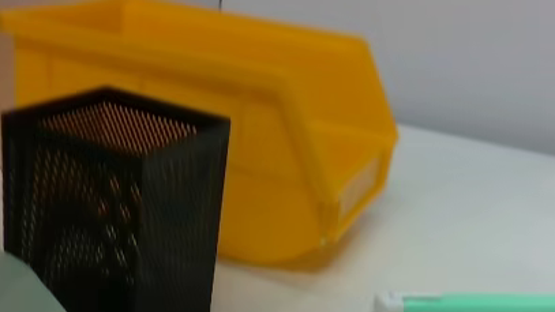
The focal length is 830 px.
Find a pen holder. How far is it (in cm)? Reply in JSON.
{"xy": [116, 232], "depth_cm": 33.9}
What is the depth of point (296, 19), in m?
0.84
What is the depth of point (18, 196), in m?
0.36
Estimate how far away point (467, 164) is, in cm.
71.8
